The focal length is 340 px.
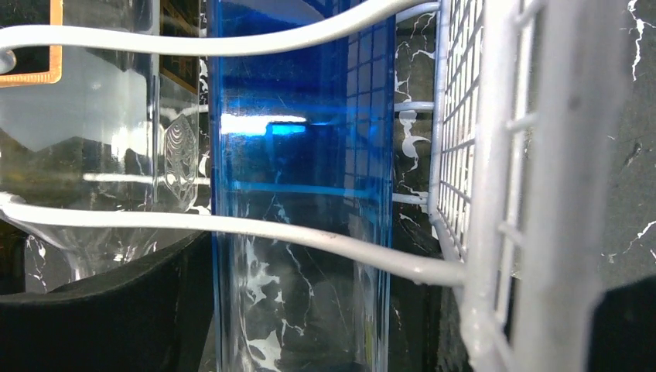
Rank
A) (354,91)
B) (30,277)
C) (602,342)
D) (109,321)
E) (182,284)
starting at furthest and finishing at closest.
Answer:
(30,277) > (354,91) > (182,284) > (109,321) > (602,342)

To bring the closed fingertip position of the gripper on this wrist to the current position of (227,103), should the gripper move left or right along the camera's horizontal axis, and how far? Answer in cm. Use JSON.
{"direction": "left", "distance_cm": 3.6}

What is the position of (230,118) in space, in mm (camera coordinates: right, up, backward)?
(-42, 31, -145)

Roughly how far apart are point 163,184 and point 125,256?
53 mm

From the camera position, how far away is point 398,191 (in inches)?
6.69

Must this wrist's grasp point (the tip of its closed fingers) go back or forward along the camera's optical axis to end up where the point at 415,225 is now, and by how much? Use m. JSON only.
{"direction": "forward", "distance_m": 0.020}

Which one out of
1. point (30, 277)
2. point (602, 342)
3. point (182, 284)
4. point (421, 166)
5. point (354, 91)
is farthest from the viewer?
point (30, 277)

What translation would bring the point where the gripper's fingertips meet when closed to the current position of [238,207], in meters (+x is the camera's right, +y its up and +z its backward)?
(-0.032, 0.010, -0.001)

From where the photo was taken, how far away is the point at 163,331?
0.297 feet

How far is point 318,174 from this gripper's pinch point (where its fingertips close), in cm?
2.4

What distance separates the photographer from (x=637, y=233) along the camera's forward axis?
148mm

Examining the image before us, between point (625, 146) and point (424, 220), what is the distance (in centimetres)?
9.2

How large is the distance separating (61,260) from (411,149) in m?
0.240

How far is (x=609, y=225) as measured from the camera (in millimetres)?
150

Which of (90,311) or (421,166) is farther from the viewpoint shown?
(421,166)

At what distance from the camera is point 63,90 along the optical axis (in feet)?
0.415

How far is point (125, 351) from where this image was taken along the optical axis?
0.239 ft

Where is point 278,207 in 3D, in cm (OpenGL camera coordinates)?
(-2.3, -0.8, -15.2)

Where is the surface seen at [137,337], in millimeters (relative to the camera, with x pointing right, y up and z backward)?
(-45, -34, -77)

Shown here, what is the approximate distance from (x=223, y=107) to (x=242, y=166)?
0.026 meters

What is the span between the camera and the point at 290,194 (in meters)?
0.152

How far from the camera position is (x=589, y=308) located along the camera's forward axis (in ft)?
0.147

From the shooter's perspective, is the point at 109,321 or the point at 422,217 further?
the point at 422,217

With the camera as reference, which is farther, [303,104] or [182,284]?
[303,104]

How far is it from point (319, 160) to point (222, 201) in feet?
0.153

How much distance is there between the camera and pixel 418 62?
0.162m
